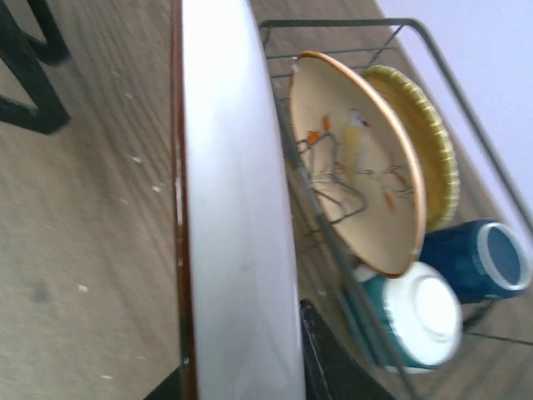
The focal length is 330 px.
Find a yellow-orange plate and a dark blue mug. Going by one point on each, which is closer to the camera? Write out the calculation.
Yellow-orange plate: at (425, 142), depth ≈ 27.6 cm
Dark blue mug: at (479, 258), depth ≈ 31.7 cm
Comparison: 27.6 < 31.7
Closer: yellow-orange plate
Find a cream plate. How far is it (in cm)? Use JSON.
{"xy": [354, 158], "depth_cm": 28.5}
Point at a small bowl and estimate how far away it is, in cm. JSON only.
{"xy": [420, 312], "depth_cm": 28.8}
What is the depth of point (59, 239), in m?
0.257
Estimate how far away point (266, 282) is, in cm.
6.0
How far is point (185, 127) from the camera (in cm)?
6.2
